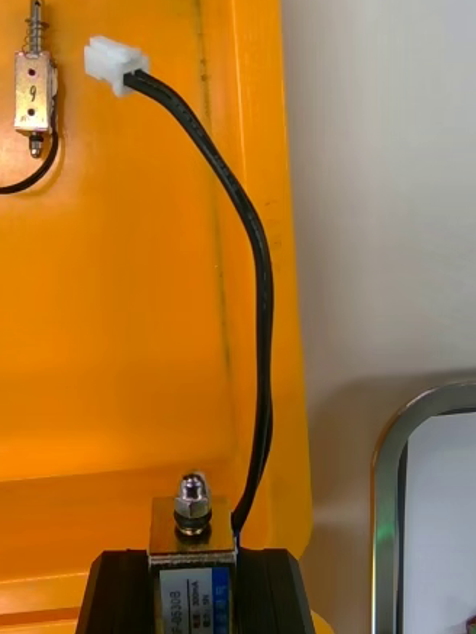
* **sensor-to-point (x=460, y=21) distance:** 243 millimetres.
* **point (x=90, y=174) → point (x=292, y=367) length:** 119 millimetres.
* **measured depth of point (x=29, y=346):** 252 millimetres.
